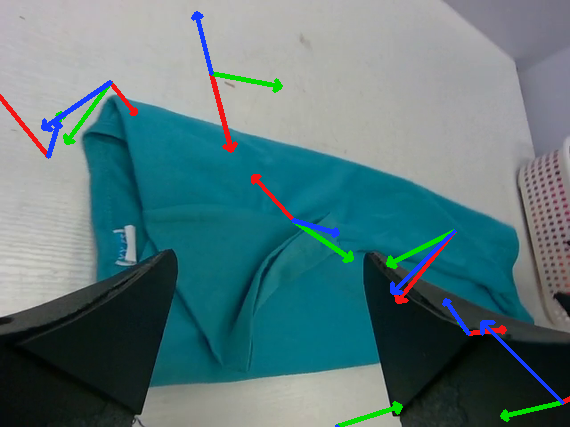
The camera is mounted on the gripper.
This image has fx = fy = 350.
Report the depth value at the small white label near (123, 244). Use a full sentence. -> The distance between the lens and the small white label near (123, 244) is 23.3 cm.
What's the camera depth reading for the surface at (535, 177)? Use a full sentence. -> The camera's distance to the surface at (535, 177) comes out to 61.3 cm.
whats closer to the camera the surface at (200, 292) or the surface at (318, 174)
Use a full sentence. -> When the surface at (200, 292) and the surface at (318, 174) are compared by distance to the camera, the closer is the surface at (200, 292).
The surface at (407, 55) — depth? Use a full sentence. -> The camera sees the surface at (407, 55) at a depth of 52.1 cm.
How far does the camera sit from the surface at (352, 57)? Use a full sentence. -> The camera is separated from the surface at (352, 57) by 44.1 cm.
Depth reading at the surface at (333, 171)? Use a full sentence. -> The camera is separated from the surface at (333, 171) by 36.0 cm.
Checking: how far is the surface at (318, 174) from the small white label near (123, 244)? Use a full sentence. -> The vector from the surface at (318, 174) to the small white label near (123, 244) has a length of 19.1 cm.
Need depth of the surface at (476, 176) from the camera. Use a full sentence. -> The z-distance from the camera to the surface at (476, 176) is 55.9 cm.
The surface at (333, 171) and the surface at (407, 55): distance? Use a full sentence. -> Measured in 3D, the distance from the surface at (333, 171) to the surface at (407, 55) is 28.8 cm.
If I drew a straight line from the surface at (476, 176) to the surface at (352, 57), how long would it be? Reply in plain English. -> Straight-line distance, the surface at (476, 176) to the surface at (352, 57): 28.8 cm.
